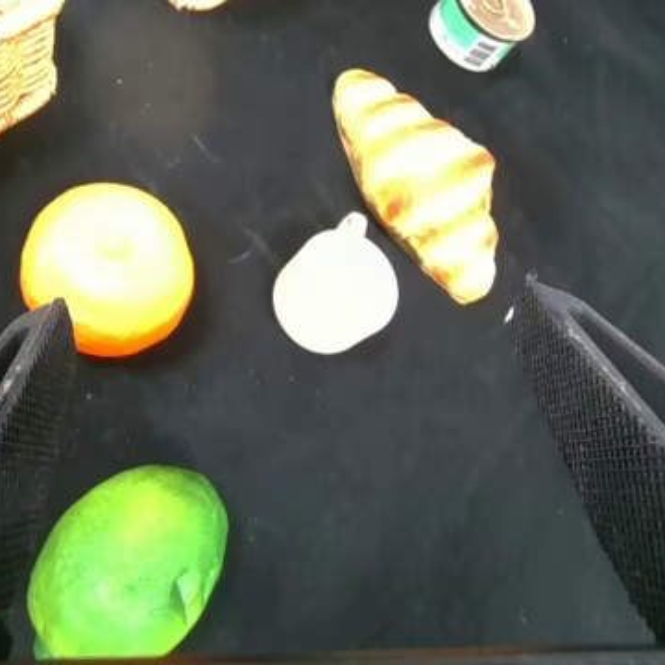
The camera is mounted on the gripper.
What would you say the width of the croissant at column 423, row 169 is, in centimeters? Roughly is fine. 6 cm
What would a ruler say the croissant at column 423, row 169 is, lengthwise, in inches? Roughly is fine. 5 in
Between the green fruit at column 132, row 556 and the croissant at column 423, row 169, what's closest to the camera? the green fruit
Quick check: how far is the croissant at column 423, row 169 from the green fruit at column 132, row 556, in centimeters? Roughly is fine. 25 cm
